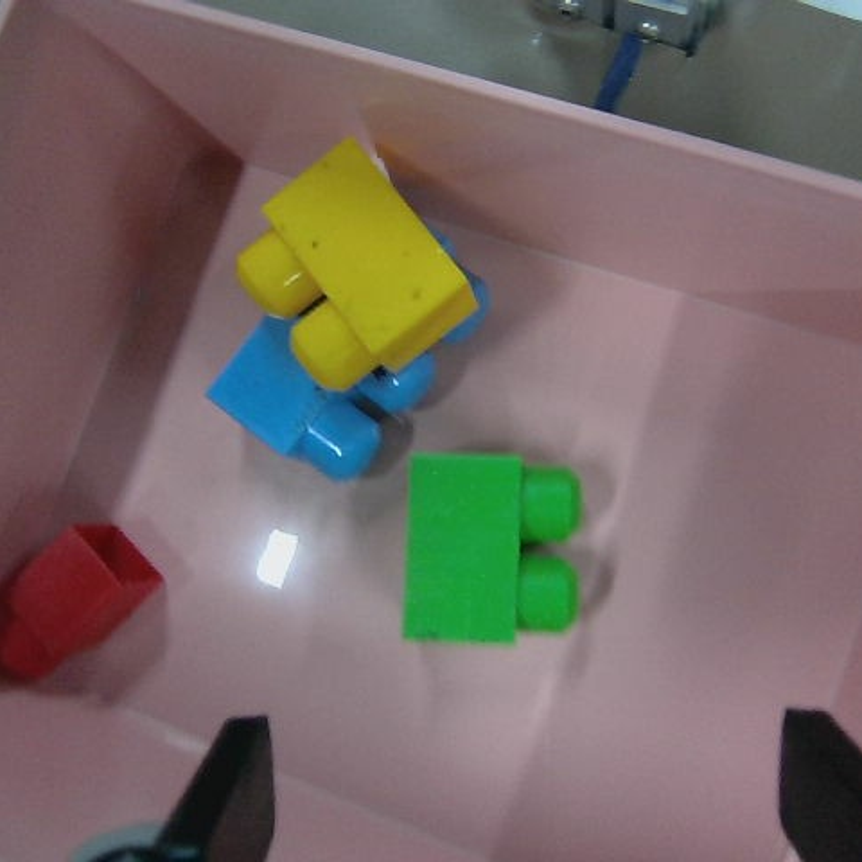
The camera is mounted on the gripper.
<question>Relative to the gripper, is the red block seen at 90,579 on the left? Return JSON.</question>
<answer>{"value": true}</answer>
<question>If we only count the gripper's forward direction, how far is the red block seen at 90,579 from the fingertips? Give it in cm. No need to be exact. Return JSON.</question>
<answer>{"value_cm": 14}</answer>
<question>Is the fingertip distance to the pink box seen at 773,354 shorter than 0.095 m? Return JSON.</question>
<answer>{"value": false}</answer>
